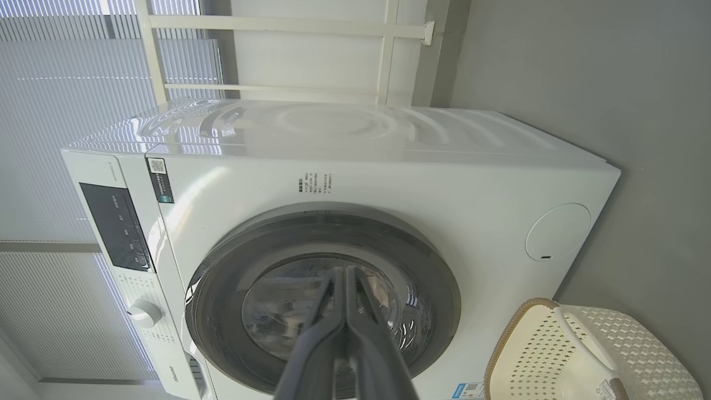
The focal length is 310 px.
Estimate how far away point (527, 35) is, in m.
0.66
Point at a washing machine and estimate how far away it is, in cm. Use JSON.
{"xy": [247, 193], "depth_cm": 41.2}
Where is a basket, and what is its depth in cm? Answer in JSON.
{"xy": [593, 392], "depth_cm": 47.7}
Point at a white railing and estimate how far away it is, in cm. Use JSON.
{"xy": [388, 29], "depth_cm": 97.6}
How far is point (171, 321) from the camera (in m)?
0.56
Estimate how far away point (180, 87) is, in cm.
104.9
